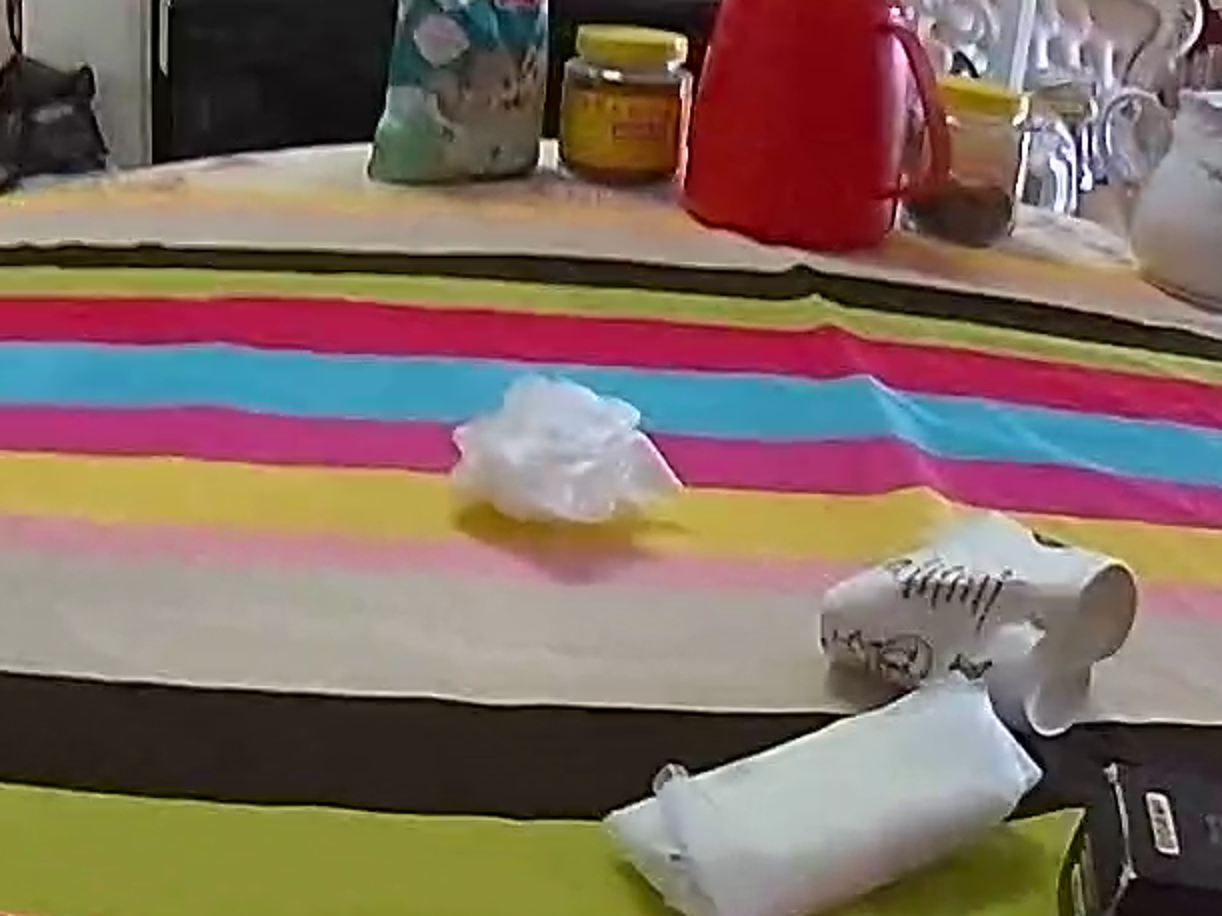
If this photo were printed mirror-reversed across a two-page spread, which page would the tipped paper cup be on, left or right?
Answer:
left
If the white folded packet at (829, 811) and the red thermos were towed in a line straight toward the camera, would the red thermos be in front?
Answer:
no
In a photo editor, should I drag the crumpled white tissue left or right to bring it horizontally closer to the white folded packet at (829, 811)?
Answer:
right
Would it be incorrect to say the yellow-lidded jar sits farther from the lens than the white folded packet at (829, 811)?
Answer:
no
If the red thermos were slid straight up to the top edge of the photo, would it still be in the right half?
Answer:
yes
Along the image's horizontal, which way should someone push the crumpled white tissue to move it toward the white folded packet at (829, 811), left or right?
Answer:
right
